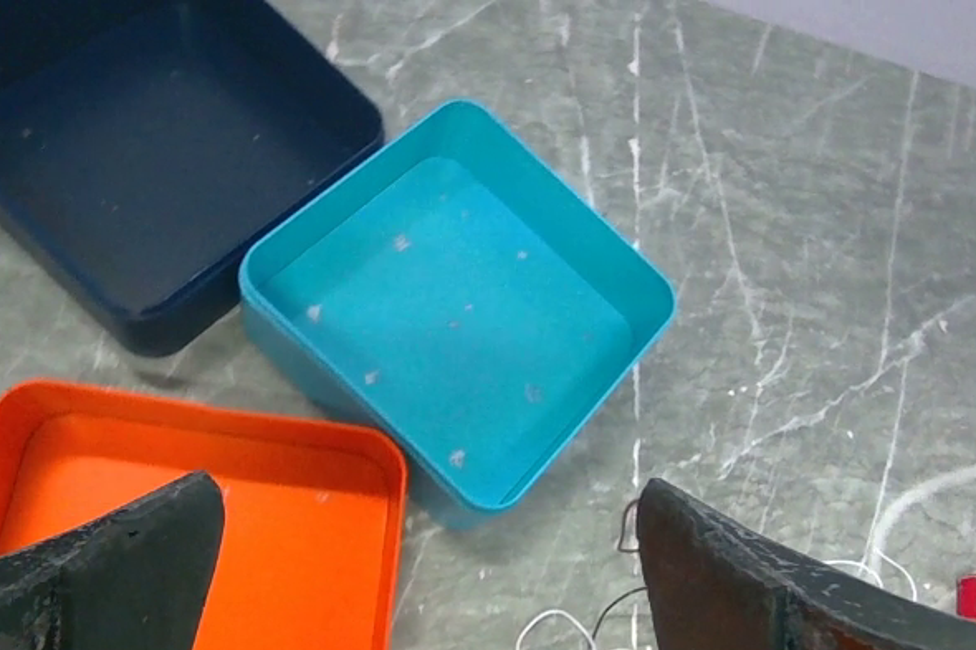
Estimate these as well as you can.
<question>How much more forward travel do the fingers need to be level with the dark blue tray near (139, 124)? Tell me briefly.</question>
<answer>Close to 12 inches.</answer>
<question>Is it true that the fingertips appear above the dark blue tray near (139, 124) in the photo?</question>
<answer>Nope.</answer>
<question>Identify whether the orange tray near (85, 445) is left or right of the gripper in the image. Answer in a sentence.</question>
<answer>Pretty sure it's left.</answer>
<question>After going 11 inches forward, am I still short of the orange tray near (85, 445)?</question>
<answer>nope</answer>
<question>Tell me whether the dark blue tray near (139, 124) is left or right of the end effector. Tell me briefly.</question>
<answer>Left, as far as I can tell.</answer>
